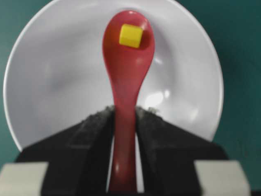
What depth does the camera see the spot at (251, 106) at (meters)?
The spot at (251, 106) sits about 0.245 m away.

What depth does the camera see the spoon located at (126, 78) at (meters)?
The spoon located at (126, 78) sits about 0.180 m away.

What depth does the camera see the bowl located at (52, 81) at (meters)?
The bowl located at (52, 81) sits about 0.220 m away.

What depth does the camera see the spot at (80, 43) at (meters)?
The spot at (80, 43) sits about 0.222 m away.

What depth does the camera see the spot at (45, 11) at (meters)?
The spot at (45, 11) sits about 0.185 m away.

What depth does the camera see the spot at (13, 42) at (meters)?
The spot at (13, 42) sits about 0.255 m away.

